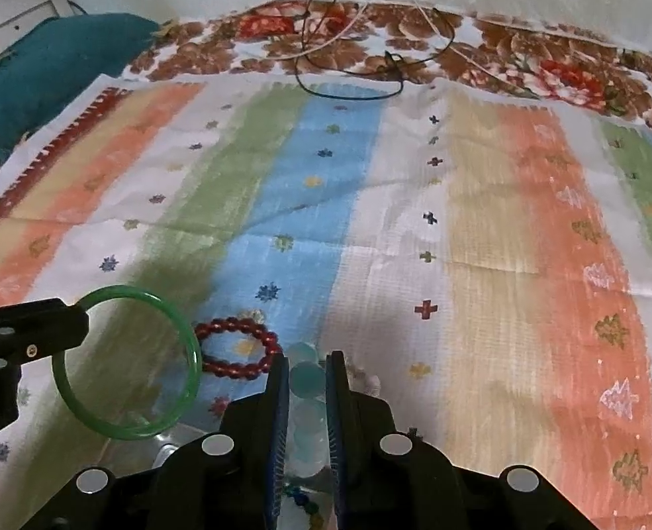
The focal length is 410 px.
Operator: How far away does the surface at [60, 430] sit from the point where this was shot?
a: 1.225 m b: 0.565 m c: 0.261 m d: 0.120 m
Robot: c: 0.261 m
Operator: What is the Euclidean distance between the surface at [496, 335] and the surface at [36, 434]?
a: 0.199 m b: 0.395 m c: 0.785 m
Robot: b: 0.395 m
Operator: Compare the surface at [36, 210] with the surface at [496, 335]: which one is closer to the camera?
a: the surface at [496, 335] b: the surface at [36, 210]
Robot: a: the surface at [496, 335]
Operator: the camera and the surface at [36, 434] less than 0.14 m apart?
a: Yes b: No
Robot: b: No
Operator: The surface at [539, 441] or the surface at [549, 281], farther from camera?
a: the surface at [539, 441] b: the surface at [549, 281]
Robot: b: the surface at [549, 281]
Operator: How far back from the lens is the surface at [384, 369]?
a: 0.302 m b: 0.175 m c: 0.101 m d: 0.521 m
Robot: a: 0.302 m
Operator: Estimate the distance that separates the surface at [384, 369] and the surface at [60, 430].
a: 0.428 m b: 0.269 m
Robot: b: 0.269 m
